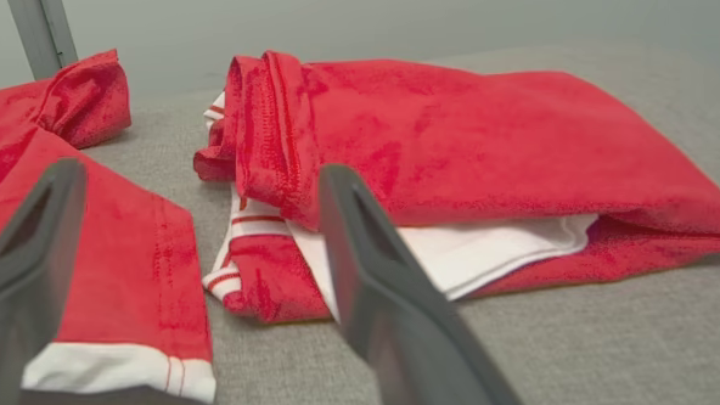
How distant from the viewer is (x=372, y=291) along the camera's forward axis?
0.08 metres

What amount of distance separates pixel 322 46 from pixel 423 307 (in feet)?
2.23

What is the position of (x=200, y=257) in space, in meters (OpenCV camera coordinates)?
(-0.072, 0.025, 0.268)

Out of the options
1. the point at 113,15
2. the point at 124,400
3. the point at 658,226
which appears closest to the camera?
the point at 124,400

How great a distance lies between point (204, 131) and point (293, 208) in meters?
0.15

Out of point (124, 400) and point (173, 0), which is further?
point (173, 0)

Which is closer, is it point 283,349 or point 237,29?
point 283,349

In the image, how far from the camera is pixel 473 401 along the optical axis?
0.07m

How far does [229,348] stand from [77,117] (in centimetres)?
20.5

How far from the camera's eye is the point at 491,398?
72 mm

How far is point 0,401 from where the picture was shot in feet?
0.22

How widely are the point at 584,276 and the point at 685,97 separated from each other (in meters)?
0.20

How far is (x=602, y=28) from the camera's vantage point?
0.79 metres

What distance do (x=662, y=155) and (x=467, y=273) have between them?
0.11 metres

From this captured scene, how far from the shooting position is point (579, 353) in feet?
0.79

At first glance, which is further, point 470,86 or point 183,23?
point 183,23

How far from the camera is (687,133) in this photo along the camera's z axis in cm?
36.7

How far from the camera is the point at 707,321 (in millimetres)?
254

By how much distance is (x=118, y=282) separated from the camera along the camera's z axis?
0.765 feet

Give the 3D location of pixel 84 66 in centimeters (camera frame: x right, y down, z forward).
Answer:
(-17.1, -8.5, 34.6)

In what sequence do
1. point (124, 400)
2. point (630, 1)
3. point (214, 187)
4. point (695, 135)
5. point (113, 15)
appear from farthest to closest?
point (630, 1) > point (113, 15) > point (695, 135) > point (214, 187) > point (124, 400)

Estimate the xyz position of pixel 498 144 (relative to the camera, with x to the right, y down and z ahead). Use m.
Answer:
(0.058, -0.026, 0.282)

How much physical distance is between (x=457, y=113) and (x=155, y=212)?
0.490ft
